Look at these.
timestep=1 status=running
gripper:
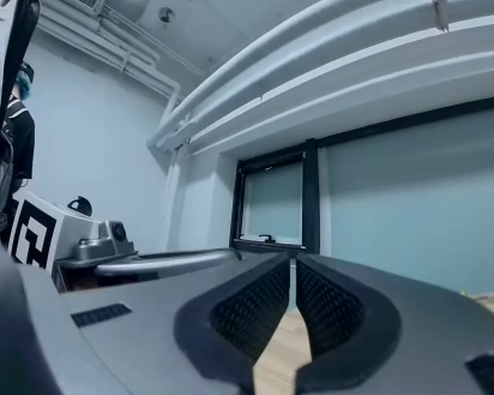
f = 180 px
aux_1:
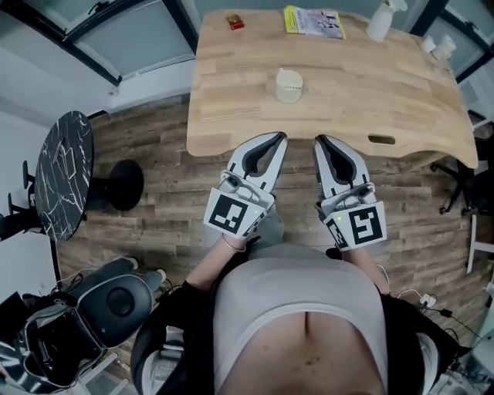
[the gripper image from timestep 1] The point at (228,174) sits 187.3 centimeters from the camera.
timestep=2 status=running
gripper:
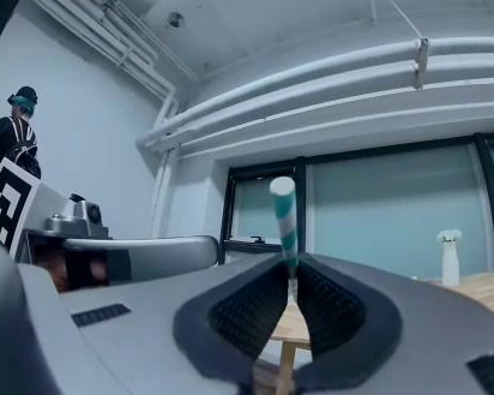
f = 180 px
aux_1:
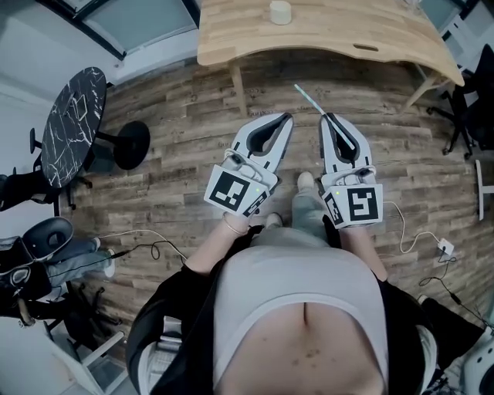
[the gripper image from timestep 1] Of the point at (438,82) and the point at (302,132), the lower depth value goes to the point at (438,82).
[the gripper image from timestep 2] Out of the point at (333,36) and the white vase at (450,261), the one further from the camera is the point at (333,36).
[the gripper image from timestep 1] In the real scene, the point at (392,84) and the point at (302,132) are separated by 70.2 centimeters, point to point.
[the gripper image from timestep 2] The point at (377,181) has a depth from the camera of 122.3 centimeters.
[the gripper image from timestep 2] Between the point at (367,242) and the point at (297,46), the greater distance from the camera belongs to the point at (297,46).
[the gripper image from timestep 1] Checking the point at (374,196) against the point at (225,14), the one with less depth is the point at (374,196).
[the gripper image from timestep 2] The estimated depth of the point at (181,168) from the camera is 234.2 centimeters.
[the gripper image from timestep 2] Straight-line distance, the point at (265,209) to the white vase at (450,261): 154.2 centimeters.
